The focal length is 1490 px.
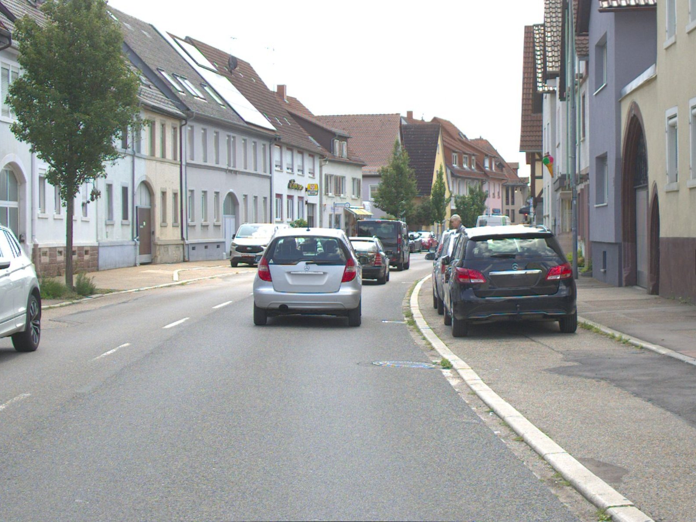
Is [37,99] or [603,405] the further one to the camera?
[37,99]

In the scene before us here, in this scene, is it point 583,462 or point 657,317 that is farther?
point 657,317

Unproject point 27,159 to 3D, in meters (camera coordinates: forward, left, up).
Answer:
(43.20, 9.30, 2.92)

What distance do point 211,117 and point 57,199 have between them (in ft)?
82.3

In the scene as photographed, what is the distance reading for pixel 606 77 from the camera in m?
39.4

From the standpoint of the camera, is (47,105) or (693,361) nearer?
(693,361)

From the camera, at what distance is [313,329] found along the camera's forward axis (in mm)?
23232

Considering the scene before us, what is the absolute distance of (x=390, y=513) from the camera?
831 cm

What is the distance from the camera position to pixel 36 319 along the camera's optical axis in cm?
1824

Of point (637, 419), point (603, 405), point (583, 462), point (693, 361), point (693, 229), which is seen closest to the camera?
point (583, 462)

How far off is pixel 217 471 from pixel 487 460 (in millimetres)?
1918

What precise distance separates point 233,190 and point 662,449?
6688 cm

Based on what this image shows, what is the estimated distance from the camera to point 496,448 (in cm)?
1078

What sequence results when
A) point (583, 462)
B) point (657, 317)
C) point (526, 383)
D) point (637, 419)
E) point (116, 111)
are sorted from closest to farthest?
point (583, 462)
point (637, 419)
point (526, 383)
point (657, 317)
point (116, 111)

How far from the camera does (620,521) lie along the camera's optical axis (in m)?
8.01

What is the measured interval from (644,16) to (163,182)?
107 feet

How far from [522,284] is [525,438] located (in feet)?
30.3

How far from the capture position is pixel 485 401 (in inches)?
539

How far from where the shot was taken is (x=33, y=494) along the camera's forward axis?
8571mm

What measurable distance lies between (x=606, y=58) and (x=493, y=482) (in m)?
31.6

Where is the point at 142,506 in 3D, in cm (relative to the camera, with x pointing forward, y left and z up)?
(816, 112, -134)

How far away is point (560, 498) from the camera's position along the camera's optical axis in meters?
8.87

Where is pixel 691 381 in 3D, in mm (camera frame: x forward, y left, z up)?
(14350, -3297, -1150)
